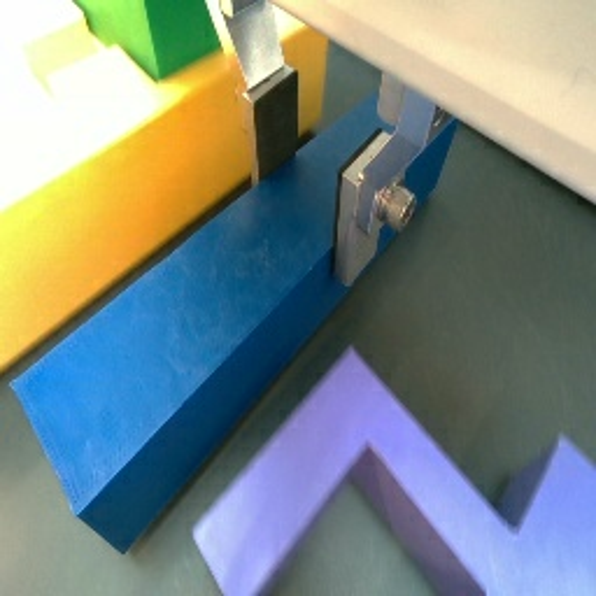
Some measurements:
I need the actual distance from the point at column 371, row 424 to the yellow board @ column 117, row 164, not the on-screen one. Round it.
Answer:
Roughly 12 cm in a straight line.
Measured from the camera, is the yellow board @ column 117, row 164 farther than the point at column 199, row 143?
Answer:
no
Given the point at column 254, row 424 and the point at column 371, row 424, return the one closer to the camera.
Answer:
That's the point at column 371, row 424.
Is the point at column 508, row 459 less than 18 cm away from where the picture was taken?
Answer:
yes
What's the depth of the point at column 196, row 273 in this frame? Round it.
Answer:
I'd say 13 cm.
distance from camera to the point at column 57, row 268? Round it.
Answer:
About 14 cm.
